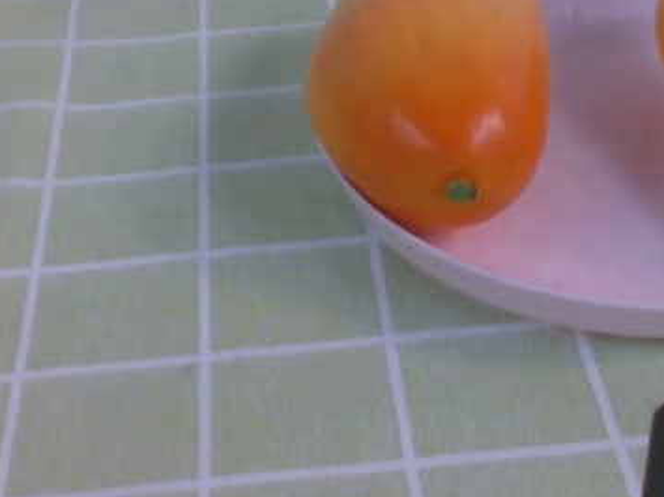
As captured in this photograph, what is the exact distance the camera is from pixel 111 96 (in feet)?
1.261

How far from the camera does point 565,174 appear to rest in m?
0.335

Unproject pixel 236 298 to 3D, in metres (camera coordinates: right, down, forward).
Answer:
(-0.026, 0.014, 0.309)

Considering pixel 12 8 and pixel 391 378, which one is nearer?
pixel 391 378

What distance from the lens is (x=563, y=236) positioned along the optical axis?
1.034 feet

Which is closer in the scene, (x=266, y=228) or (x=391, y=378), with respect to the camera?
(x=391, y=378)

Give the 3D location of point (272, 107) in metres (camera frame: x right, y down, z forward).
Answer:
(-0.020, -0.047, 0.374)

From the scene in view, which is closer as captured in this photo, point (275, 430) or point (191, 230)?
point (275, 430)

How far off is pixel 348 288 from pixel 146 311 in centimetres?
5.5

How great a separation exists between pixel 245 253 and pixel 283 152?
47mm

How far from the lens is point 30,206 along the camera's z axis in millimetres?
342

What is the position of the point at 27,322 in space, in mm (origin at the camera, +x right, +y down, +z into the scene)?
(-83, 20, 306)

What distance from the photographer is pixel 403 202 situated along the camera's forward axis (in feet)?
0.955

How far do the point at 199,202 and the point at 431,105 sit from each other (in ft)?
0.299

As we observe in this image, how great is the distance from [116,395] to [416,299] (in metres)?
0.083

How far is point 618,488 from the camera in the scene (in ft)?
0.840

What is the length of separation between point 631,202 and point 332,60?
9.5 centimetres

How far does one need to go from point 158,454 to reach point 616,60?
205mm

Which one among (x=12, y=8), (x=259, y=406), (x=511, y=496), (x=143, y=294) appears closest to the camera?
(x=511, y=496)

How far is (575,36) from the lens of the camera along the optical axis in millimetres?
389

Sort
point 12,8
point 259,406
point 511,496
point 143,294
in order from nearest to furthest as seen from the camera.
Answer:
point 511,496, point 259,406, point 143,294, point 12,8

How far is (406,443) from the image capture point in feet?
0.880

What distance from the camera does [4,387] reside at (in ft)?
0.949
